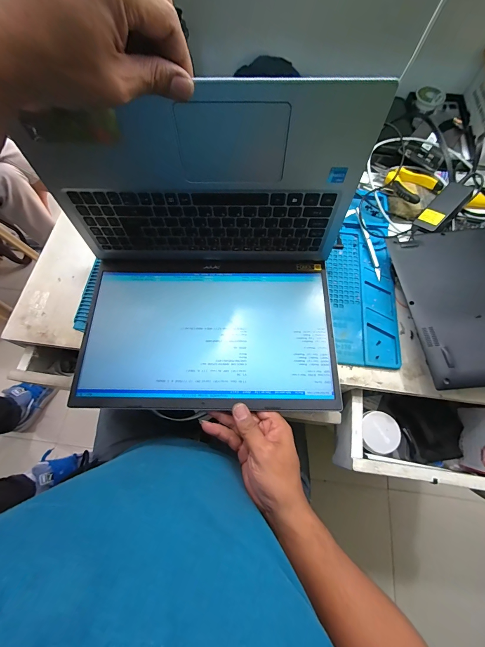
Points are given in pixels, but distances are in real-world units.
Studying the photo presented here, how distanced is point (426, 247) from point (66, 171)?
0.486 metres

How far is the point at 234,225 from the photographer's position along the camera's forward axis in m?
0.374

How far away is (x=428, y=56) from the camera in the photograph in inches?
21.88

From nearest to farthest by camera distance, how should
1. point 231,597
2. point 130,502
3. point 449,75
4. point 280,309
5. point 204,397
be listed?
point 231,597 < point 130,502 < point 204,397 < point 280,309 < point 449,75

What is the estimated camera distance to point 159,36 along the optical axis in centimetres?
19.7

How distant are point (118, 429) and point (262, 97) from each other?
566 millimetres

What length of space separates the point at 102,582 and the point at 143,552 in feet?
0.127

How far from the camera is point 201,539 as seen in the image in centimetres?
26.6

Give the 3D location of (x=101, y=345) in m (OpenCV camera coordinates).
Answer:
(-0.203, 0.032, 0.401)

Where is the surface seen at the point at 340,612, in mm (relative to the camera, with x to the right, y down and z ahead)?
(96, 281, 272)

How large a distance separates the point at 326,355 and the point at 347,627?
275 millimetres

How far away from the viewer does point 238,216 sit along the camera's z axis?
36.1 centimetres

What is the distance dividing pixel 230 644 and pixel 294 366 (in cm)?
26.4

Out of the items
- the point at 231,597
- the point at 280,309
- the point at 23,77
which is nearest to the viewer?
the point at 23,77

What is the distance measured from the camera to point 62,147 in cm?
29.8

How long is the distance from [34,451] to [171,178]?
4.153 feet

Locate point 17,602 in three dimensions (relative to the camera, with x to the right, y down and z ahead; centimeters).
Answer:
(-14.9, 18.4, 18.4)

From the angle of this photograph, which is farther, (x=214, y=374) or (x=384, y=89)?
(x=214, y=374)

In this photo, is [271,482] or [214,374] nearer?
[271,482]

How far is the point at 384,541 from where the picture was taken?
0.929 meters

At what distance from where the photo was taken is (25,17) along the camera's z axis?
154 mm

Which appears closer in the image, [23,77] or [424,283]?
[23,77]

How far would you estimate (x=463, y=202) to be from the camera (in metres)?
0.441
